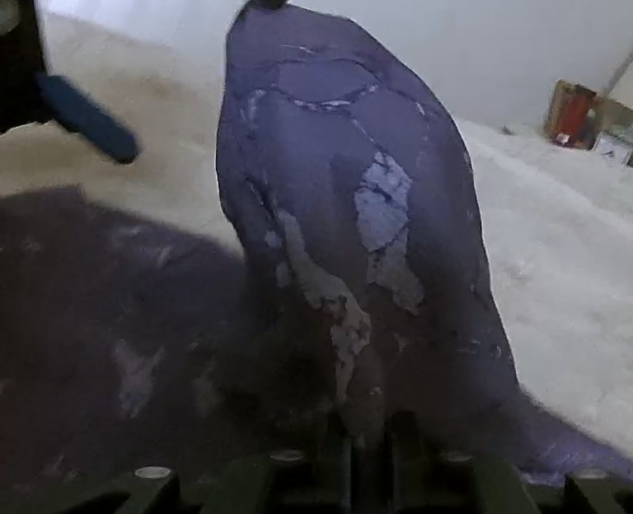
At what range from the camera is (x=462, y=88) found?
5.241 feet

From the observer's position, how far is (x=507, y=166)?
0.790m

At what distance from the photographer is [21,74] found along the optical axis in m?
0.259

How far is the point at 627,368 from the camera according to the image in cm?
40.6

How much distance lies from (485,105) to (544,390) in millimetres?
1421

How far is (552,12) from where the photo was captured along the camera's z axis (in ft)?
4.969

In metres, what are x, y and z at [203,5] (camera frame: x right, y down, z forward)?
(-0.279, -0.606, 1.377)

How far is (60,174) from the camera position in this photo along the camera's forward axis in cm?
40.2

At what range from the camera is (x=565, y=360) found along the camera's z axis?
1.269ft

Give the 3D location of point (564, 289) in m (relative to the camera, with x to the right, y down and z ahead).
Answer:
(0.210, 0.026, 0.491)

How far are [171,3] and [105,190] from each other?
3.704ft

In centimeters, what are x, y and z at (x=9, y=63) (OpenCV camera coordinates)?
(-14.5, -9.2, 25.3)

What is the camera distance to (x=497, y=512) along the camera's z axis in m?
0.074

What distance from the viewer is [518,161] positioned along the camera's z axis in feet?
2.726
